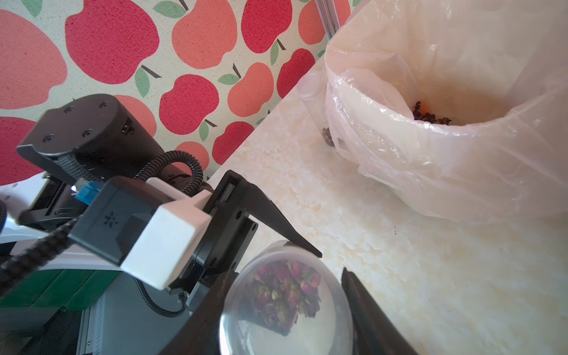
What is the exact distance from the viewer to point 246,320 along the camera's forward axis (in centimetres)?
8.3

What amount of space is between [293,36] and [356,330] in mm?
761

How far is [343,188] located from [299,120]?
0.846 ft

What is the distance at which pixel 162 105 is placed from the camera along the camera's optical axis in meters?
0.566

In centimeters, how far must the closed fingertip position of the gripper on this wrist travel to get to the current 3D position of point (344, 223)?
34.3

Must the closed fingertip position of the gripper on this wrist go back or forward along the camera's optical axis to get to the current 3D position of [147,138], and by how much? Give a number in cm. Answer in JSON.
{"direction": "forward", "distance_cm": 5.4}

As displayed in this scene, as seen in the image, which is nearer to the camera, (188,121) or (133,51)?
(133,51)

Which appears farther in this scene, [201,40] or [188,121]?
[188,121]

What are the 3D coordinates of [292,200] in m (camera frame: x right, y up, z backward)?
(0.017, -0.067, -0.498)

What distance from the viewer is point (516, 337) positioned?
24.9 centimetres

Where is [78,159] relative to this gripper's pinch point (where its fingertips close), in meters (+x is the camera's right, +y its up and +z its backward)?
(-0.126, 0.057, -0.024)

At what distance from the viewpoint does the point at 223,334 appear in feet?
0.249

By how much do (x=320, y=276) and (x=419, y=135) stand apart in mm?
135

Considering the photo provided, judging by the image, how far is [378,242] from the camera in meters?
0.368

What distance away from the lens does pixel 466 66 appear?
0.990 ft

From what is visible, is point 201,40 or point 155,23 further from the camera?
point 201,40

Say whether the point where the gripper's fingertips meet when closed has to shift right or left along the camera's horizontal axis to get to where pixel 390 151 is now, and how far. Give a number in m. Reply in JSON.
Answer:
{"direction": "right", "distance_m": 0.099}

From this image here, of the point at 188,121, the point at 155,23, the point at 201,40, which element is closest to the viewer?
the point at 155,23

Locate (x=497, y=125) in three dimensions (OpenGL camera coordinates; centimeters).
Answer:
(13.8, 2.7, -12.9)

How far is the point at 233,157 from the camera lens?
689 millimetres

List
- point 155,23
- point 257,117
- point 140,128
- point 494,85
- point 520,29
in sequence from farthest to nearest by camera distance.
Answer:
point 257,117, point 155,23, point 494,85, point 520,29, point 140,128

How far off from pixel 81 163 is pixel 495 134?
0.262 m

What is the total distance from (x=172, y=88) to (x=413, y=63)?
0.578 meters

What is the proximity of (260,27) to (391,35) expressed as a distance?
46.2cm

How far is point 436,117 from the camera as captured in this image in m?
0.391

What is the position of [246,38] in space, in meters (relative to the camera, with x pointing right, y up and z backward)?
(-0.116, 0.371, -0.594)

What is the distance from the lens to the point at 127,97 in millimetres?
514
